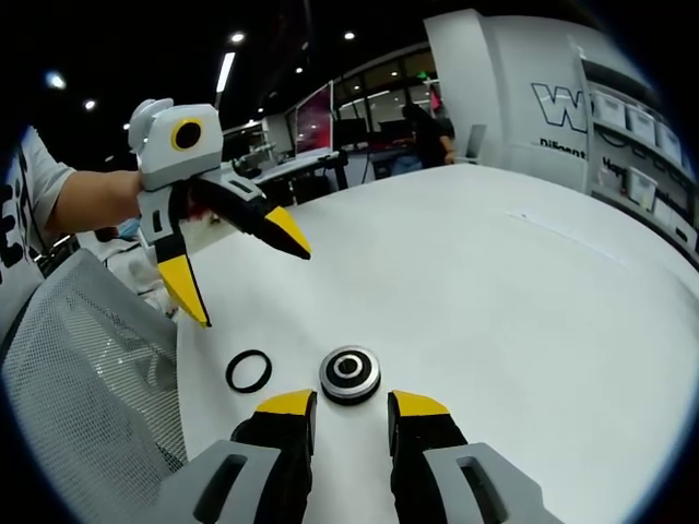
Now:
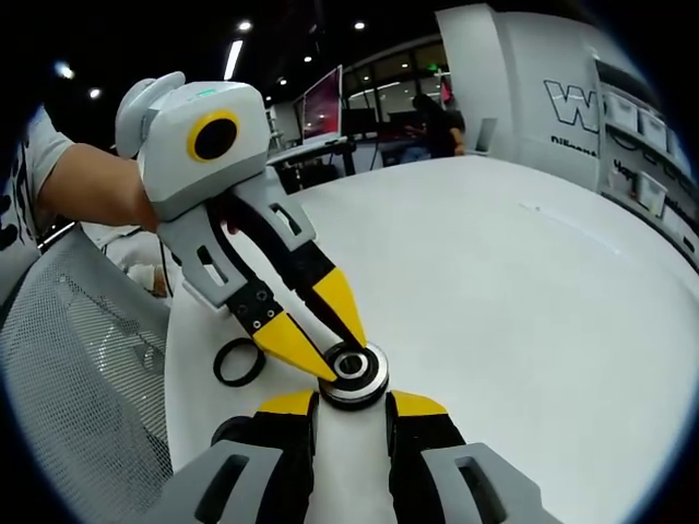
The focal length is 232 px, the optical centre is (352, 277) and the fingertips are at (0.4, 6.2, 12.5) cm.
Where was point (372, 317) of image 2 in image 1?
[367, 323]
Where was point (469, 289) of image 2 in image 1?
[457, 296]
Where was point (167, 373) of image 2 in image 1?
[180, 384]
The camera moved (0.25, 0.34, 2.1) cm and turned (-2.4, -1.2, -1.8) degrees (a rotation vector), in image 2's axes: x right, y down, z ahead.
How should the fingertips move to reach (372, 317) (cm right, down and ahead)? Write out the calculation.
Same point in image 1: (367, 323)
Lens distortion: small
Corrected for the turn = (367, 323) rotated by (2.4, 1.2, 1.8) degrees = (370, 314)
Parallax in y = 314 − 317 = -3 px, too small to triangulate
Depth ≈ 18.2 cm
Right of the camera = (x − centre x) × depth / focal length = (372 − 352) × 18.2 / 232 = 1.6 cm
Down from the camera = (y − centre y) × depth / focal length = (317 − 277) × 18.2 / 232 = 3.1 cm
From the fingertips = (right, down, depth) − fingertips = (1.6, 3.1, 18.2) − (0.4, 6.2, 12.5) = (1.2, -3.1, 5.7) cm
Would closing now pinch that exact spot? no
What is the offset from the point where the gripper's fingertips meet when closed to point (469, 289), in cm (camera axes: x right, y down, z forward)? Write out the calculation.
Same point in image 1: (457, 296)
Lens distortion: small
Corrected for the turn = (457, 296) rotated by (2.4, 1.2, 1.8) degrees = (462, 290)
Parallax in x = 462 − 469 = -7 px, too small to triangulate
Depth ≈ 18.9 cm
Right of the camera ≈ 10.5 cm
Down from the camera ≈ 1.1 cm
From the fingertips = (right, down, depth) − fingertips = (10.5, 1.1, 18.9) − (0.4, 6.2, 12.5) = (10.1, -5.1, 6.4) cm
Would closing now pinch that exact spot? no
